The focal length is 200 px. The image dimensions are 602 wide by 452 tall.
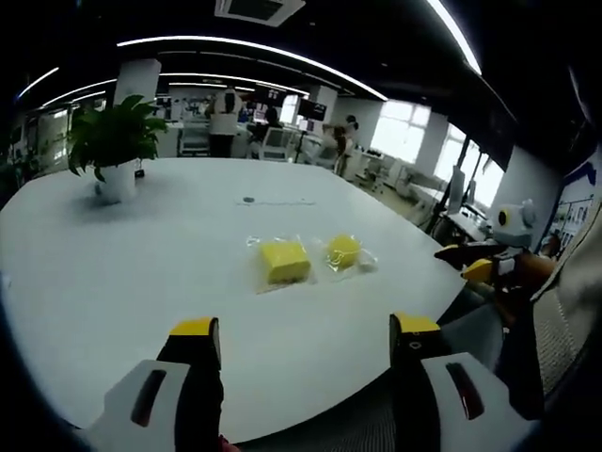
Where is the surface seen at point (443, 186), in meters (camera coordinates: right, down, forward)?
(3.287, -0.934, 3.830)

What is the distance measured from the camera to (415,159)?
4.446m

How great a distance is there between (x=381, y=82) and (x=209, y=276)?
560.6cm

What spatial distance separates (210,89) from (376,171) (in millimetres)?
5538

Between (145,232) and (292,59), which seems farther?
(292,59)

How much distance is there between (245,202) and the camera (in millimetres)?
620

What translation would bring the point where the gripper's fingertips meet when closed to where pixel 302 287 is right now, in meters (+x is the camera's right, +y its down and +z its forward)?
(-0.002, 0.067, 0.245)

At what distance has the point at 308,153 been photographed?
10.741 feet

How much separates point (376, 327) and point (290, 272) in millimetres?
195

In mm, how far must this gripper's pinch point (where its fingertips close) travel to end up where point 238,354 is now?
182

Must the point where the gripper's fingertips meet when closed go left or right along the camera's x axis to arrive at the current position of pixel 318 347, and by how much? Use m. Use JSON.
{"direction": "right", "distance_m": 0.023}

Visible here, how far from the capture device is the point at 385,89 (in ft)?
14.351

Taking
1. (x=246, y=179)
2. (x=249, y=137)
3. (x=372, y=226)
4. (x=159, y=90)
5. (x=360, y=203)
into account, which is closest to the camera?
(x=372, y=226)

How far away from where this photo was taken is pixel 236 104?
2.300 metres

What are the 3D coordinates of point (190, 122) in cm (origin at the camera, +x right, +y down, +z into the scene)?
(-175.9, -158.9, 239.3)

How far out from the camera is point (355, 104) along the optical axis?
18.987 feet

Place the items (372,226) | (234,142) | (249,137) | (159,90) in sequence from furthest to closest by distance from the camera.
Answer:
(159,90)
(249,137)
(234,142)
(372,226)

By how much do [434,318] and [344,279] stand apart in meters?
0.241

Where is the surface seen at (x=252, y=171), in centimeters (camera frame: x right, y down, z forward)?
(-25.7, -26.7, 93.1)

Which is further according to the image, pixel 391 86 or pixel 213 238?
pixel 391 86

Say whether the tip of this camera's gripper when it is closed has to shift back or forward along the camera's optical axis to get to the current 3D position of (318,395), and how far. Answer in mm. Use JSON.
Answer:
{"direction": "forward", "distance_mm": 69}

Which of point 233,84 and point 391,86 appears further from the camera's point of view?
point 233,84

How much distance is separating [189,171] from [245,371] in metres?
0.830

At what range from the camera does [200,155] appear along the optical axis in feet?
8.796

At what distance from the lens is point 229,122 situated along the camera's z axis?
7.871ft

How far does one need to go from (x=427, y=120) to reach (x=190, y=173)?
18.153ft

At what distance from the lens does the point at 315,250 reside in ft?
1.592
